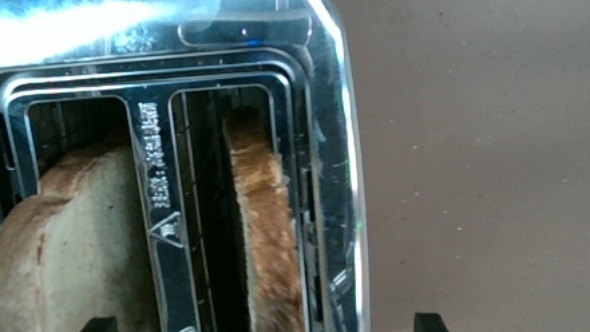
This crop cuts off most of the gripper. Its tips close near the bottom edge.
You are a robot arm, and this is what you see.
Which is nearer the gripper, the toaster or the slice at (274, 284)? the slice
